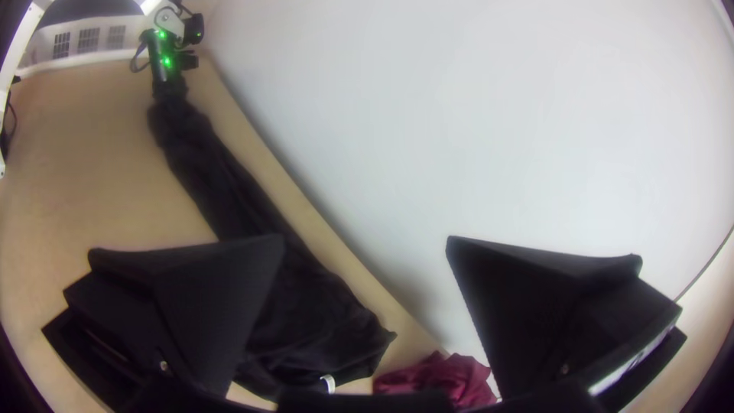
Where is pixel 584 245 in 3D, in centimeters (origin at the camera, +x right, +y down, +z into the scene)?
(46.1, 15.0, 40.2)

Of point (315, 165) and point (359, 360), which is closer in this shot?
point (359, 360)

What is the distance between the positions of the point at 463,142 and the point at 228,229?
1.505ft

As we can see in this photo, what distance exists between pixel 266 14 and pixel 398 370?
97.8cm

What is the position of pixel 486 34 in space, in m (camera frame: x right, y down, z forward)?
(0.228, -0.270, 0.415)

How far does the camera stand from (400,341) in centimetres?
44.7

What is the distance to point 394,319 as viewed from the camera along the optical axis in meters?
0.482

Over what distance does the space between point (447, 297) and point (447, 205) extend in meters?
0.254

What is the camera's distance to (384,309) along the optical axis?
48.8 centimetres

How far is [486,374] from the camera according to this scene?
343 millimetres

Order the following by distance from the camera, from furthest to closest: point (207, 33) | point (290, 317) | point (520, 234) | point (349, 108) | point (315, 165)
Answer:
1. point (207, 33)
2. point (315, 165)
3. point (349, 108)
4. point (520, 234)
5. point (290, 317)

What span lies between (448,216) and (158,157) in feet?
2.000

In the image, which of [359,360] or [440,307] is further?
[440,307]

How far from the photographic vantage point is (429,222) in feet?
1.887

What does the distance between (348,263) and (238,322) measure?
18.52 inches

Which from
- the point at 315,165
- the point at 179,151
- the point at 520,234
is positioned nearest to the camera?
the point at 179,151

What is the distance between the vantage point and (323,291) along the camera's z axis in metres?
0.411

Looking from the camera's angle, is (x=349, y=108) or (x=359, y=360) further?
(x=349, y=108)

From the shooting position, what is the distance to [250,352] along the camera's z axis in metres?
0.273

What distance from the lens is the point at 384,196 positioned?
0.615 m

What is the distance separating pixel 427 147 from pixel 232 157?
40.6 cm

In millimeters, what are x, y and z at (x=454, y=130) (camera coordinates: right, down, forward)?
(172, -90, 498)

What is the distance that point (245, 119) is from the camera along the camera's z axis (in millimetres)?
617
